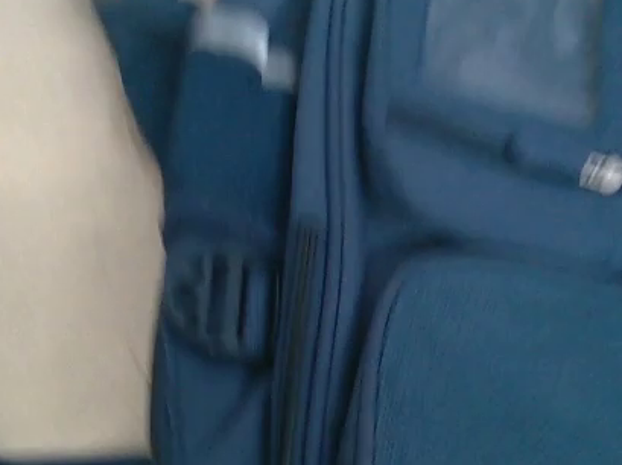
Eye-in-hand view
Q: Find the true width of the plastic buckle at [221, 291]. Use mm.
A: The plastic buckle at [221, 291]: about 34 millimetres.
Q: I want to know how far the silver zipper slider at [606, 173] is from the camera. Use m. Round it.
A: 0.22 metres from the camera.
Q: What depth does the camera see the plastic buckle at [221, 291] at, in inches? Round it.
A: Close to 7 inches.
